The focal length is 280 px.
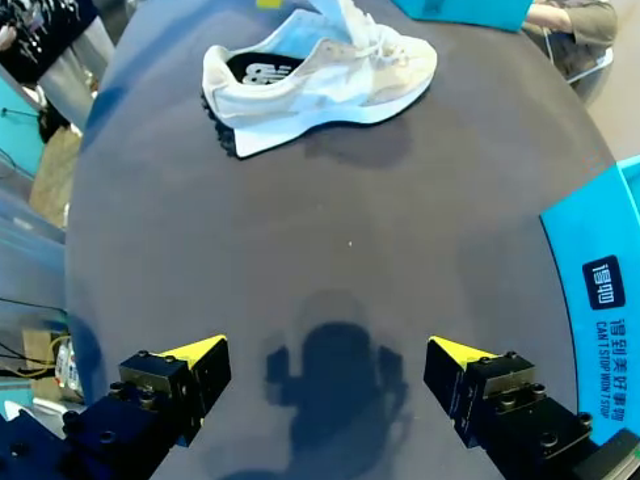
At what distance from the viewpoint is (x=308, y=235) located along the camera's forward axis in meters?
0.272

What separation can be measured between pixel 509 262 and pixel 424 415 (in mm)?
186

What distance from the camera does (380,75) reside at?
0.843ft

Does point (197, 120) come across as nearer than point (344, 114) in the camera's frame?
No

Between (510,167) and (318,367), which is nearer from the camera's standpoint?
(318,367)

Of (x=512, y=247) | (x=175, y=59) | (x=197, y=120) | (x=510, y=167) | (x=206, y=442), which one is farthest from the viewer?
(x=175, y=59)

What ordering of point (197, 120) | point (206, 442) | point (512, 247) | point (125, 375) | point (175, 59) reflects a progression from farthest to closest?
point (175, 59) → point (197, 120) → point (512, 247) → point (206, 442) → point (125, 375)

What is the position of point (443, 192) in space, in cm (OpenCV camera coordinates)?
(13.5, -5.3, 27.8)

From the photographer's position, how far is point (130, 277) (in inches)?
10.55

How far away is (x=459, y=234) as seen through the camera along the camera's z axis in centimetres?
26.5

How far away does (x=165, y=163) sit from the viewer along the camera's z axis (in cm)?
30.6

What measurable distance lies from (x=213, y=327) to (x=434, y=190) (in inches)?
10.71

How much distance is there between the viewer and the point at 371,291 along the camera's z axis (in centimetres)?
25.5

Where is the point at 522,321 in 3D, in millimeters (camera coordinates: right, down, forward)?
(223, 91, 235)

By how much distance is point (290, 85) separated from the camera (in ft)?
0.737

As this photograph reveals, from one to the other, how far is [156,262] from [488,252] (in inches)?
14.39

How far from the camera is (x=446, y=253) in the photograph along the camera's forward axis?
0.260 m

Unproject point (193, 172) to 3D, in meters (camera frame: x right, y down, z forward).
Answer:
(-0.151, -0.080, 0.299)

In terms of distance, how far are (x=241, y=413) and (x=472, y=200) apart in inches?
13.16

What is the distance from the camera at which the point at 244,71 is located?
0.785 feet

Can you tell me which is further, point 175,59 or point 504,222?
point 175,59

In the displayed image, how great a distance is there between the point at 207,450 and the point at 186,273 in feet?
0.649

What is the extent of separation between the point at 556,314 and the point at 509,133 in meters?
0.250
